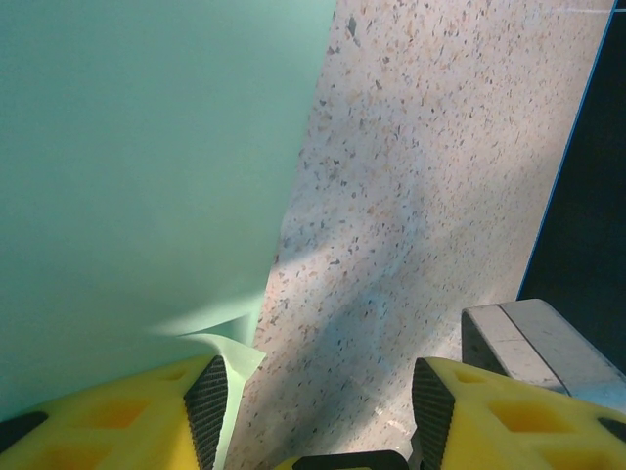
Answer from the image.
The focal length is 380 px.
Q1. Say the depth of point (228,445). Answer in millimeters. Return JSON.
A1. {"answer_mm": 113}

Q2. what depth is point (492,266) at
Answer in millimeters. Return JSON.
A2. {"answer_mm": 308}

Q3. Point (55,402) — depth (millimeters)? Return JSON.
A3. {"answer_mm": 66}

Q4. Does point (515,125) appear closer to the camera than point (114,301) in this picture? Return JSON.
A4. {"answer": false}

